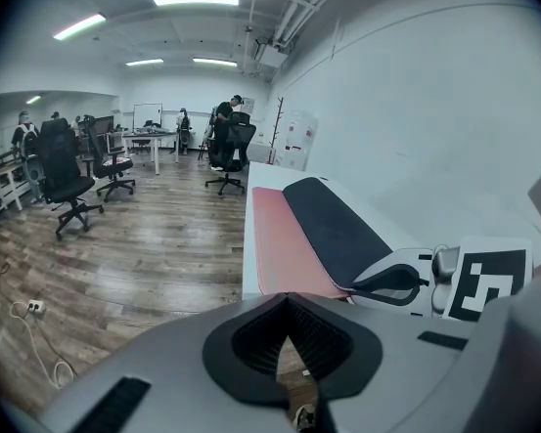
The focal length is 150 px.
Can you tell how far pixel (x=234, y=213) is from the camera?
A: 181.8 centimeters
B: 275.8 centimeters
A
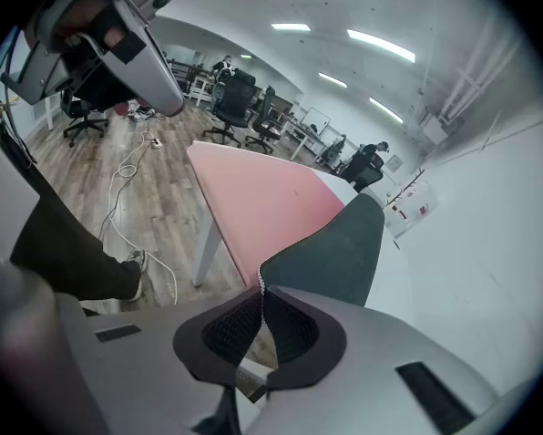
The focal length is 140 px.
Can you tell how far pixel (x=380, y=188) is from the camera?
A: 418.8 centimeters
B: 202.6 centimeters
A
